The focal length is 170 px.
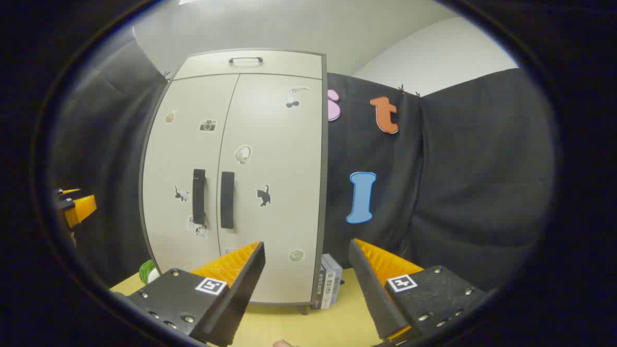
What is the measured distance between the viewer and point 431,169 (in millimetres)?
743

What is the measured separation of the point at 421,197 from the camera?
0.777 meters

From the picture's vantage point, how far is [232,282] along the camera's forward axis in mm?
76

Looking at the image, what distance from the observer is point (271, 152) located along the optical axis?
38.8cm

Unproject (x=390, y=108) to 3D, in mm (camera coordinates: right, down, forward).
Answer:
(517, -460, 892)

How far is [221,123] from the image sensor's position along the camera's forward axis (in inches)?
14.55

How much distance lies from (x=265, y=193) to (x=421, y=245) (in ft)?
2.909

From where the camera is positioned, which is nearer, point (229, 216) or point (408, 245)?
point (229, 216)

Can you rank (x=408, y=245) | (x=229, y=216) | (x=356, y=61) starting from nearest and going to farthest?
(x=229, y=216), (x=408, y=245), (x=356, y=61)

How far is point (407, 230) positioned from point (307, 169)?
832 millimetres

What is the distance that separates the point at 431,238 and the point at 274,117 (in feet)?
3.152

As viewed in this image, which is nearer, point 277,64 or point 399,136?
point 277,64

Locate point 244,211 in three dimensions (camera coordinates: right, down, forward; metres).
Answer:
(-0.149, 0.102, 0.365)

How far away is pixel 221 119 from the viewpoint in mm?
370

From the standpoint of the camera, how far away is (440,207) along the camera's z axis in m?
0.646

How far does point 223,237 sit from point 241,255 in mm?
294

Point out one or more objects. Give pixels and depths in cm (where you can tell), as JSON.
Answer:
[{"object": "green striped slipper", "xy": [148, 270]}, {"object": "beige double-door shoe cabinet", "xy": [252, 189], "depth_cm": 37.3}]

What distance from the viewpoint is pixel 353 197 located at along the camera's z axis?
88.0 centimetres
